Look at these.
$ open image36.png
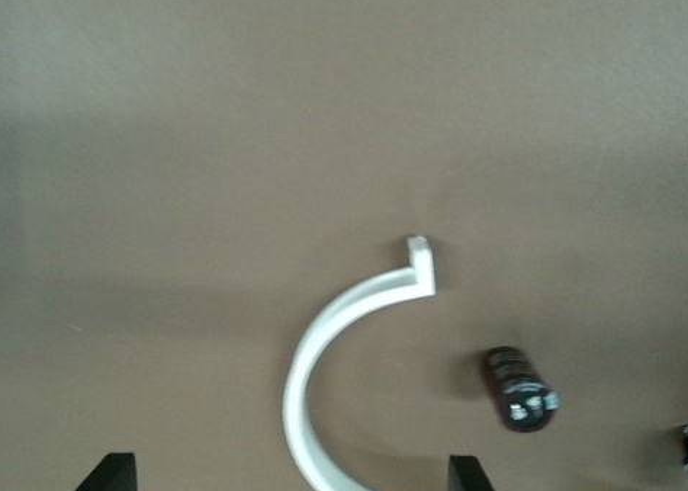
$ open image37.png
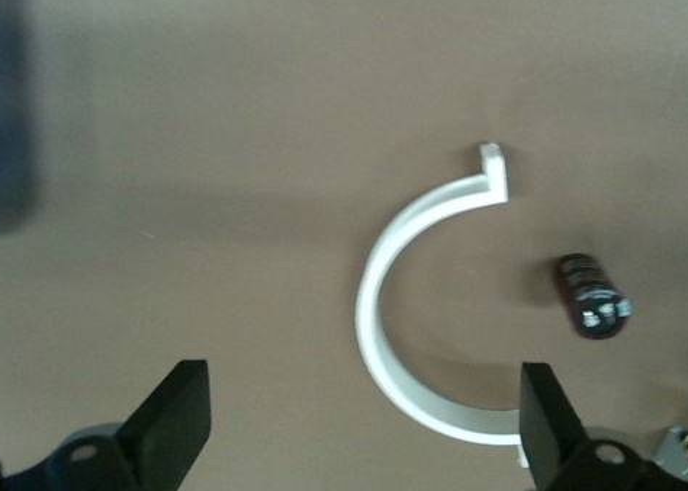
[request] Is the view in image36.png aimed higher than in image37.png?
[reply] yes
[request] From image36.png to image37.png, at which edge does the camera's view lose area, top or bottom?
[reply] top
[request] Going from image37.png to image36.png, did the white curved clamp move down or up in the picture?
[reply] down
